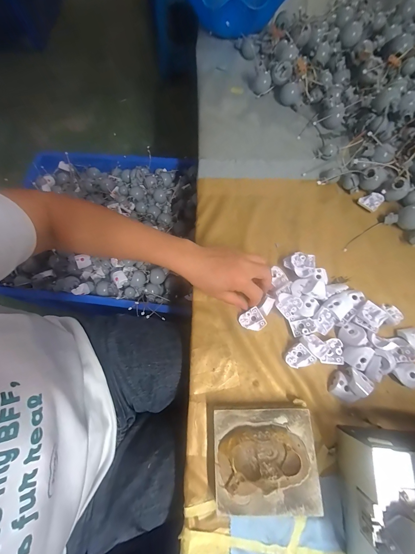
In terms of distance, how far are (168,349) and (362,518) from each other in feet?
0.943

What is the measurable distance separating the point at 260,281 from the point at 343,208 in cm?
21.0

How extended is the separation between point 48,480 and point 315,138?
0.612m

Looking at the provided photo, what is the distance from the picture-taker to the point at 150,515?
0.327 m

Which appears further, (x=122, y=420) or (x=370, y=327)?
(x=122, y=420)

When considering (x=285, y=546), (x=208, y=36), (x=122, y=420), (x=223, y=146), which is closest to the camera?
(x=285, y=546)

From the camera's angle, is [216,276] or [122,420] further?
[122,420]

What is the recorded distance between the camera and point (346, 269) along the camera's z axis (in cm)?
37.2

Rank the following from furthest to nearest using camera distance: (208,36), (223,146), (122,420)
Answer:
(208,36) > (223,146) > (122,420)

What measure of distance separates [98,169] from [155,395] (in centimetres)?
60.1

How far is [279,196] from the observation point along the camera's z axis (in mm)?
413

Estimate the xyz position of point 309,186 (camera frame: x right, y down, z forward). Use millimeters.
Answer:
(178, -156, 418)

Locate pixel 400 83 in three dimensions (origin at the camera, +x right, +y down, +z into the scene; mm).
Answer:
(350, -351, 437)

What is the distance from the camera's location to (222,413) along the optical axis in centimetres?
29.3

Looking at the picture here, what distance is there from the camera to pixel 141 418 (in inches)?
16.10

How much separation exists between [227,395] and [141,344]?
0.160m

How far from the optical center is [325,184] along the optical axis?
41.1 centimetres

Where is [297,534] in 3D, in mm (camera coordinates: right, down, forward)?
(102, 289, 271)

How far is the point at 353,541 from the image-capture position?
0.824 feet

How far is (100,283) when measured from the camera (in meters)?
0.544

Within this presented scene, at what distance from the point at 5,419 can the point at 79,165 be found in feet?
2.235

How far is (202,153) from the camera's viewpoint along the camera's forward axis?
0.450 metres

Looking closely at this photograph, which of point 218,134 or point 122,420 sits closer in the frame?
point 122,420
